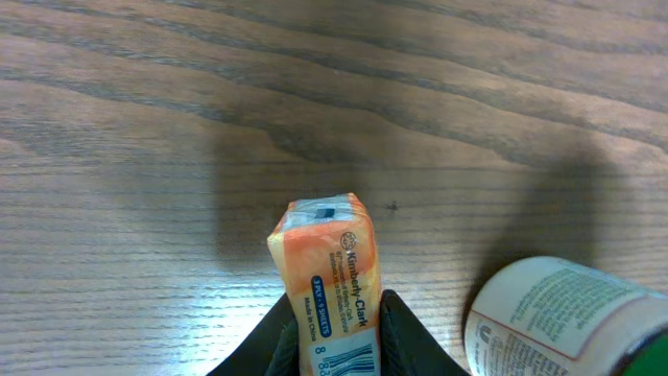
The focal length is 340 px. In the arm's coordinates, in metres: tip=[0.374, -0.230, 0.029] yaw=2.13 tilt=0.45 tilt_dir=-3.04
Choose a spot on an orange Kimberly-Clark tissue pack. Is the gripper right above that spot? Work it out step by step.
Orange Kimberly-Clark tissue pack: pixel (329, 256)
Spot straight below the gripper: (333, 308)
Error right in the picture ≈ -0.004 m
Error up in the picture ≈ 0.019 m
Picture right, in the arm's axes = (cos(yaw), sin(yaw)) = (cos(2.13), sin(2.13)) = (-0.531, 0.848)
Picture up, in the arm's axes = (-sin(yaw), cos(yaw)) = (-0.848, -0.531)
Move = error right * picture right + error up * picture up = -0.004 * (-0.531, 0.848) + 0.019 * (-0.848, -0.531) = (-0.014, -0.013) m
Target = tip + move = (0.374, -0.230) + (-0.014, -0.013) = (0.360, -0.243) m
Distance to move = sqrt((-0.014)^2 + (-0.013)^2) = 0.019 m
Lined up (within 0.02 m)? 0.019 < 0.02, so yes
